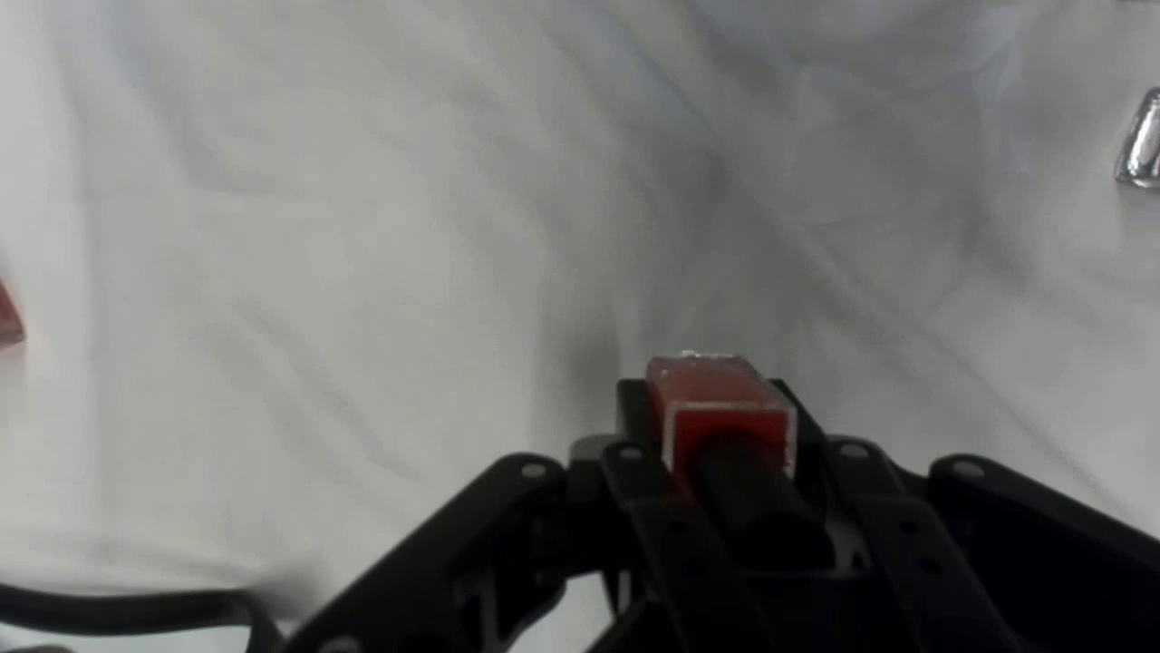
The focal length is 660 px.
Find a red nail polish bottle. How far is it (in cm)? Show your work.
Position in the image: (724, 435)
Edges: (659, 419), (792, 405)
Span in pixels = √((792 - 659)² + (419 - 405)²) = 134 px
True span ≈ 2.8 cm
Distance from the camera = focal length × true span / span in pixels = 660 × 2.8 / 134 = 13.8 cm
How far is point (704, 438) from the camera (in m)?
0.135
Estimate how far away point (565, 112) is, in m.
0.197
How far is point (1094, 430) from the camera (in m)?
0.209
